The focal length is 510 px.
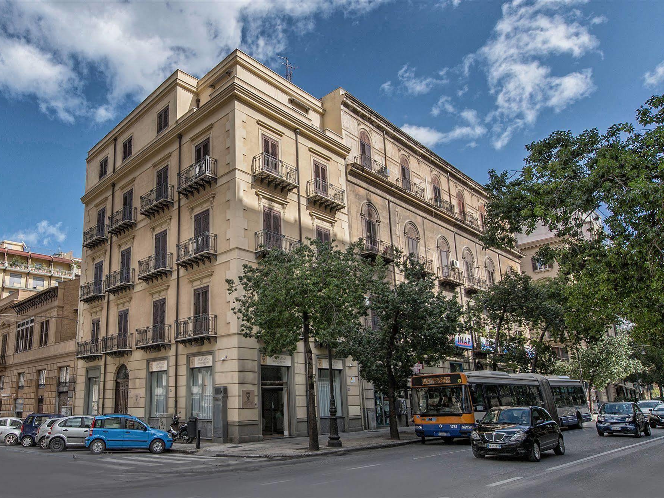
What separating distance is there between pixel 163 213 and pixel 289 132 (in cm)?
851

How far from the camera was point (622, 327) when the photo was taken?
244 feet

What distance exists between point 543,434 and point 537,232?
2071 inches

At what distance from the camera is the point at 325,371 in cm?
2769

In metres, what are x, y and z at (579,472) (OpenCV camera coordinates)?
(6.06, 5.48, 12.33)

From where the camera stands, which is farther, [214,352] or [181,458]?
[214,352]

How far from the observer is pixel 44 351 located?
39.1 m

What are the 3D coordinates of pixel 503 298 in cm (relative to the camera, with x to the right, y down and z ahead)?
(1180, 337, 3468)

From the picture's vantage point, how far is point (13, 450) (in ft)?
76.3

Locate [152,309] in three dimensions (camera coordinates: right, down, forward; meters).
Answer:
(-9.86, 3.33, 28.43)

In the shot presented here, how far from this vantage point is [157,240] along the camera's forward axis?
29.4 meters

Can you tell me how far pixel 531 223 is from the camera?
15.2 meters

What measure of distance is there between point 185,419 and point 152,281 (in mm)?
8166

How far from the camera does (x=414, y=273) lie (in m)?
25.9

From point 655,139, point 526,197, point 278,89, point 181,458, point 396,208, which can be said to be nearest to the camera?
point 655,139

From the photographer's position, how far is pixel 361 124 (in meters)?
35.0

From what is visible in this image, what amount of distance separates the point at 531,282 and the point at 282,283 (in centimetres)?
2347

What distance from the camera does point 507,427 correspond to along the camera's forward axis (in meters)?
14.7

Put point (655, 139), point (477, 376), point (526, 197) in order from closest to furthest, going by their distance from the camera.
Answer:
point (655, 139)
point (526, 197)
point (477, 376)

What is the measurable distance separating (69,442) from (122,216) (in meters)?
14.3

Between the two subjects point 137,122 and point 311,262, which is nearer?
point 311,262

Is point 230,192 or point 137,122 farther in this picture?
point 137,122

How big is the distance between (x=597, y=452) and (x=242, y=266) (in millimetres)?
15844
